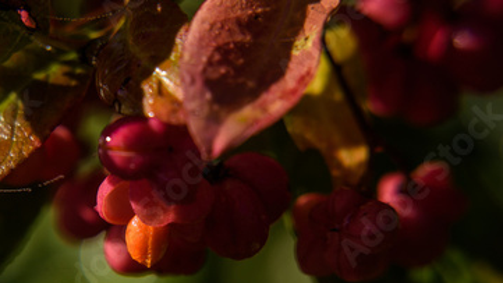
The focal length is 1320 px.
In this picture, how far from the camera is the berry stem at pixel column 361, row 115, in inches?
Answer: 7.2 inches
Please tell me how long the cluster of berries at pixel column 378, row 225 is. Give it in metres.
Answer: 0.023 metres
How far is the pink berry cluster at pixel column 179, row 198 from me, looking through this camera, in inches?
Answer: 6.1 inches
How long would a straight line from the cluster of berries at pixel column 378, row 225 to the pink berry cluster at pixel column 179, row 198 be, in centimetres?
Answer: 2.7 centimetres
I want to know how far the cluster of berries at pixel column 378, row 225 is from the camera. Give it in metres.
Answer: 0.165 metres
